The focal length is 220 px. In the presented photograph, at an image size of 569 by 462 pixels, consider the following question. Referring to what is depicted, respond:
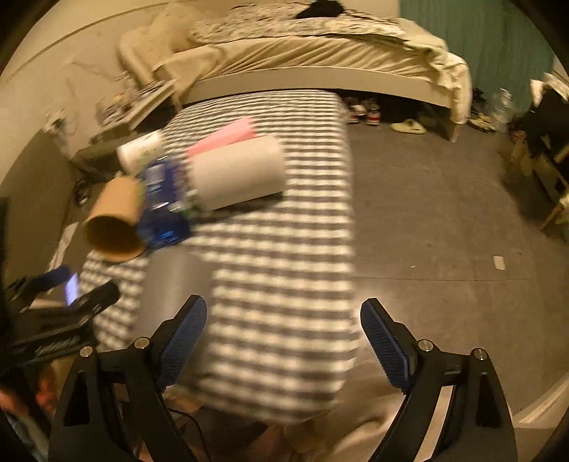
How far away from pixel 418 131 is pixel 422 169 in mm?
384

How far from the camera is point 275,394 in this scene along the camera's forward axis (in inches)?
6.06

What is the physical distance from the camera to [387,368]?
2.87 inches

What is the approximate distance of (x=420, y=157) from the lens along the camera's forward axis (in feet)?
3.24

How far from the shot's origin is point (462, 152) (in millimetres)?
1002

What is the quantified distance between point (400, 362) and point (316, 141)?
1.036 ft

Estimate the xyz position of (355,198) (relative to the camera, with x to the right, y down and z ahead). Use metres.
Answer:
(0.301, -0.173, 0.888)

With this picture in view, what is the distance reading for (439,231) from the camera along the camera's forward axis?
0.76 metres

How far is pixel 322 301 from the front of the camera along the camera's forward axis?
0.19 m

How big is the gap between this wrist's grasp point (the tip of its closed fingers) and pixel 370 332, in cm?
5.4

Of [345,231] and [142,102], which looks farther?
[142,102]

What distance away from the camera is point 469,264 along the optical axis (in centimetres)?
66.0

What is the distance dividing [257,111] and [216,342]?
41.2 cm

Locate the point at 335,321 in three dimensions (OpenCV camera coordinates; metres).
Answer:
(0.045, 0.074, 0.182)

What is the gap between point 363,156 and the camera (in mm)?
1017

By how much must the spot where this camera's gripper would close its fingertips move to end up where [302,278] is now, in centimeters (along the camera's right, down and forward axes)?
(1.6, 0.1, 7.8)

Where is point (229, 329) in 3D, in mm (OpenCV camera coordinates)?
(-51, 85, 189)

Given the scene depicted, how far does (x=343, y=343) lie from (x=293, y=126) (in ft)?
1.09

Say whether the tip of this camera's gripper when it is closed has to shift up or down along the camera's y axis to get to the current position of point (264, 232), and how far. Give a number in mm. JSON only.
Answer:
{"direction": "up", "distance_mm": 43}

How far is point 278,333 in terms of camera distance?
18.3 cm

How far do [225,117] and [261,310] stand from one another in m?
0.39

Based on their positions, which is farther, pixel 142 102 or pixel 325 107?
pixel 142 102

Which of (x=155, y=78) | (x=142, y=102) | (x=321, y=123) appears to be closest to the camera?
(x=321, y=123)

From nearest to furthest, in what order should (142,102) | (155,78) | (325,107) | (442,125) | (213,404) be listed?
1. (213,404)
2. (325,107)
3. (142,102)
4. (155,78)
5. (442,125)

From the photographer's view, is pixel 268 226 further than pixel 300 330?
Yes

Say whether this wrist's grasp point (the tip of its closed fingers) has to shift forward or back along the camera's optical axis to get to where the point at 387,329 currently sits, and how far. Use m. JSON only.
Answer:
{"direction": "back", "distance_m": 0.049}

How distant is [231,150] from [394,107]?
159.1 cm
